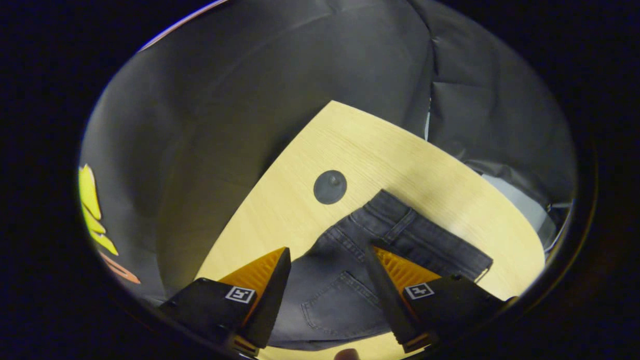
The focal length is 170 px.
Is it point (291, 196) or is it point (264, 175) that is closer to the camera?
point (291, 196)

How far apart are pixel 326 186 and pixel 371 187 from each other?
75mm

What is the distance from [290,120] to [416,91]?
35.9 centimetres

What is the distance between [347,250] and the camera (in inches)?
7.90

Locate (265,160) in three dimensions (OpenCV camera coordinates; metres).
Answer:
(-0.120, -0.049, 0.353)

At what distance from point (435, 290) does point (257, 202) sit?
35.4cm

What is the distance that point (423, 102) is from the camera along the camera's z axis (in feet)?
1.515

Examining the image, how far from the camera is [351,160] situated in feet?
0.857

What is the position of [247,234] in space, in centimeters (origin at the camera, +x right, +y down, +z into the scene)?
(-16.3, 13.8, 33.5)

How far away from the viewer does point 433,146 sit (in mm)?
197

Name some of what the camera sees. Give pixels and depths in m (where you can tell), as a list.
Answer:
- back pocket [337,305]
- waistband [427,237]: 0.158 m

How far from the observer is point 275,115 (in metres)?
0.288

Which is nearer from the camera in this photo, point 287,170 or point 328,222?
point 328,222

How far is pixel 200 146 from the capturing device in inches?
8.87

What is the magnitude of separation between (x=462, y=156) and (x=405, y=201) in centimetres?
86.6

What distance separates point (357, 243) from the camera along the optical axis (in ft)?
0.651

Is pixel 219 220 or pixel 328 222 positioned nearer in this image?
pixel 328 222

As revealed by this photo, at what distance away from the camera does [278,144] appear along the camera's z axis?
347 mm
